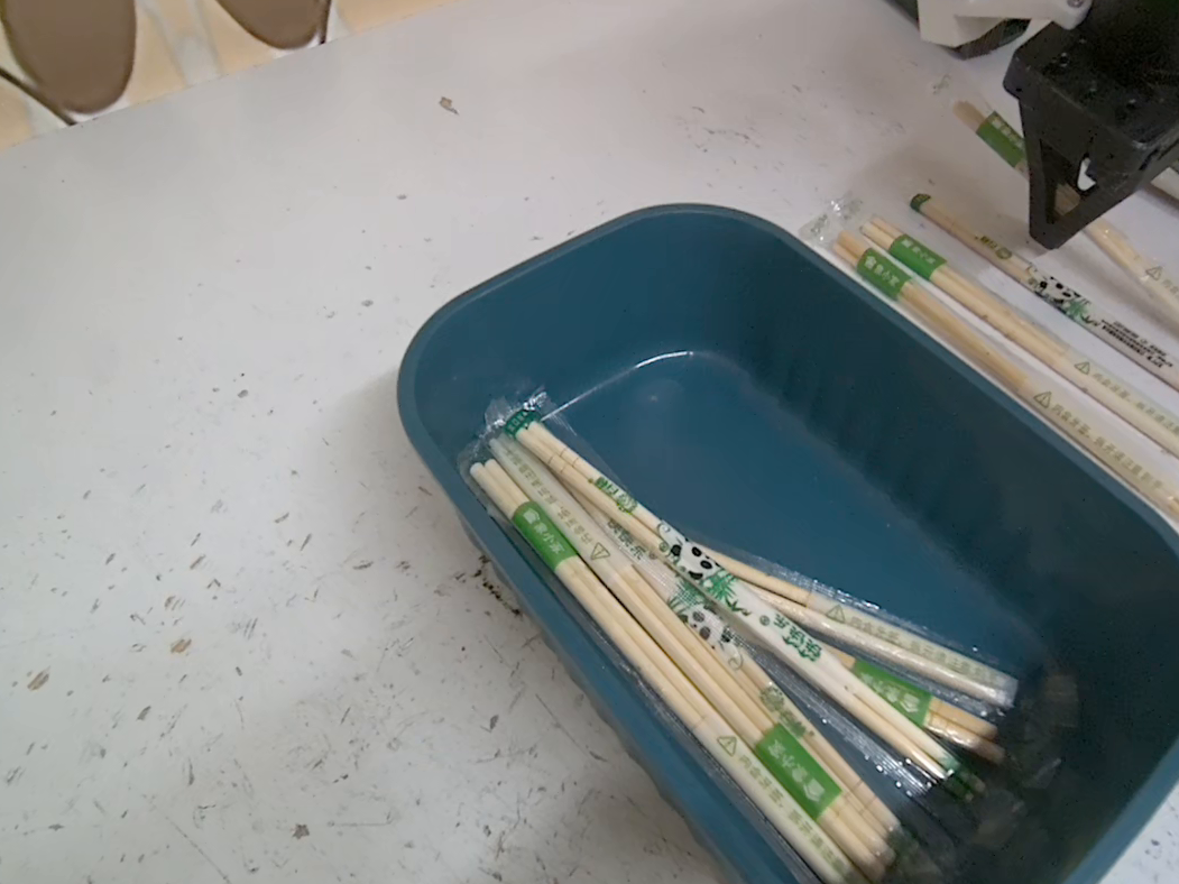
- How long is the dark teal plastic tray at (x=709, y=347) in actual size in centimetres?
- 24.3 cm
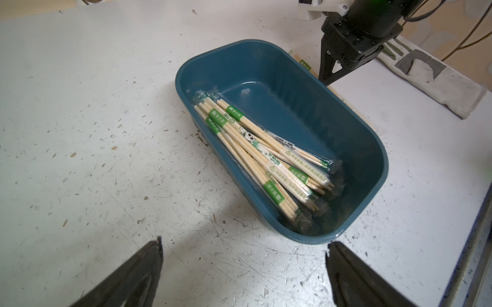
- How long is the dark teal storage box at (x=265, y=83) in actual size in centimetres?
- 26.3 cm
